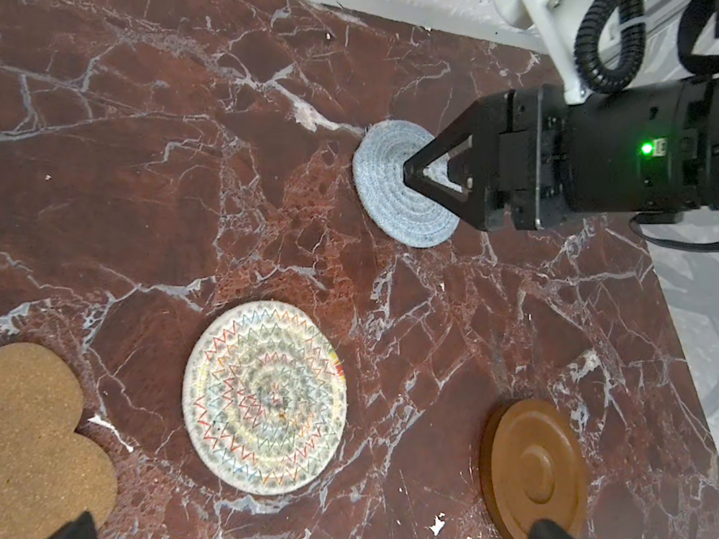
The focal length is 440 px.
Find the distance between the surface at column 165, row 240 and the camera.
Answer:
The surface at column 165, row 240 is at a depth of 25.8 centimetres.
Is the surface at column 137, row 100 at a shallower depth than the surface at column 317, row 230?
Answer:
Yes
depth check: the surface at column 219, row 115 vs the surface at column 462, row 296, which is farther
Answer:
Measured from the camera, the farther of the surface at column 219, row 115 and the surface at column 462, row 296 is the surface at column 462, row 296.
